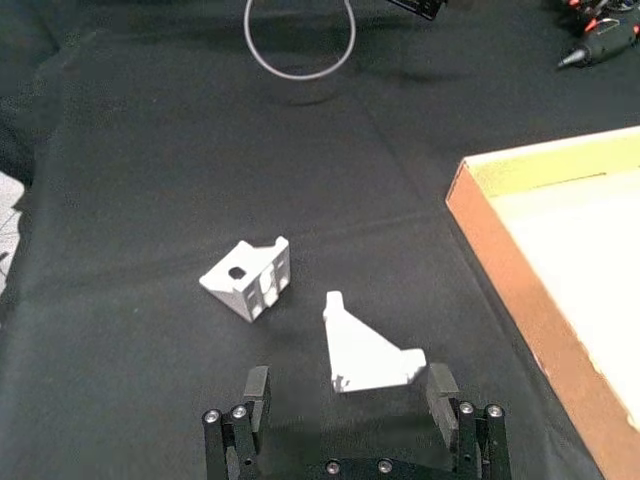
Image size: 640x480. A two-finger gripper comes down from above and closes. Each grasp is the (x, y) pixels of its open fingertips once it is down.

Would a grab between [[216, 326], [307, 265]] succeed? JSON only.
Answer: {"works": true}

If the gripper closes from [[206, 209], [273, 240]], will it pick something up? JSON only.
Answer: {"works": false, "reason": "misses"}

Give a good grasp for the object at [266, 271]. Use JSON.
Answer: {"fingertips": [[200, 316], [304, 256]]}

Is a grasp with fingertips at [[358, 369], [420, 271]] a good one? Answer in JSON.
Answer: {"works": false, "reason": "finger_hits_object"}

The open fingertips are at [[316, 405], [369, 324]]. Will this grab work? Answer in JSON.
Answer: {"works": true}

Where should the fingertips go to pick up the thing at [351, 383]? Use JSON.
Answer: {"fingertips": [[307, 315], [402, 410]]}

